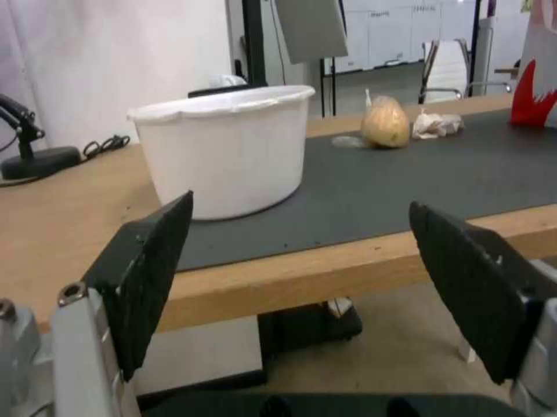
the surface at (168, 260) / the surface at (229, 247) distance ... 15cm
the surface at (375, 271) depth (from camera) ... 22cm
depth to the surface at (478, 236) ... 9cm
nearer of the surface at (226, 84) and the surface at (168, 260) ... the surface at (168, 260)
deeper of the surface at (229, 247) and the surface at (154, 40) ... the surface at (154, 40)
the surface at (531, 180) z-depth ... 31cm
